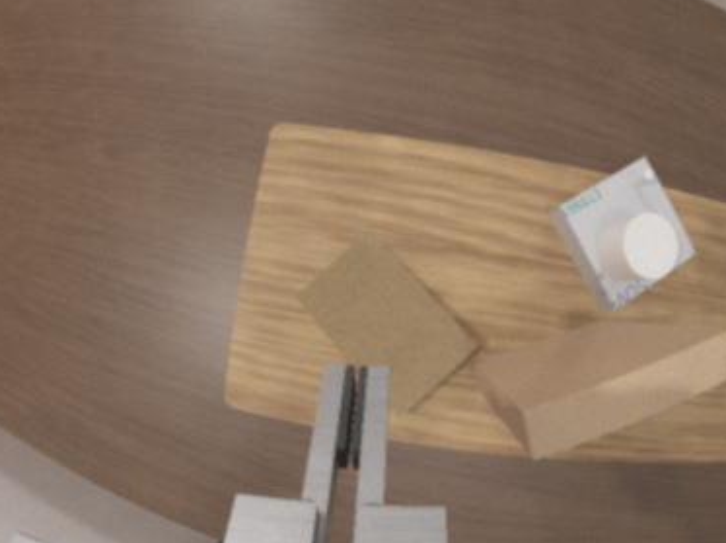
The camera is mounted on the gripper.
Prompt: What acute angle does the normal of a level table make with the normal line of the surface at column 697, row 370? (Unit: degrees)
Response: 0 degrees

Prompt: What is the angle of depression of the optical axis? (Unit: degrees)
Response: 84 degrees

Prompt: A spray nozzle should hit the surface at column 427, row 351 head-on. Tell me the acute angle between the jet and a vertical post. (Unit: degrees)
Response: 10 degrees

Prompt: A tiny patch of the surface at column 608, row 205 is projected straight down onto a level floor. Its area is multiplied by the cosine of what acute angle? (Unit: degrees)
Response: 0 degrees

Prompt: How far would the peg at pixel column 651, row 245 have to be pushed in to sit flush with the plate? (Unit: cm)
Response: 4.2 cm

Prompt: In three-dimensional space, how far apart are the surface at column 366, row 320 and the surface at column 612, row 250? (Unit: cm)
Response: 17.5 cm

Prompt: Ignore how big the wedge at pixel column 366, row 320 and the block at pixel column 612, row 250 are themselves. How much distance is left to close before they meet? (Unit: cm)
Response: 9.7 cm

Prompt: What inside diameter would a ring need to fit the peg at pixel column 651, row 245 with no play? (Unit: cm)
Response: 4.2 cm

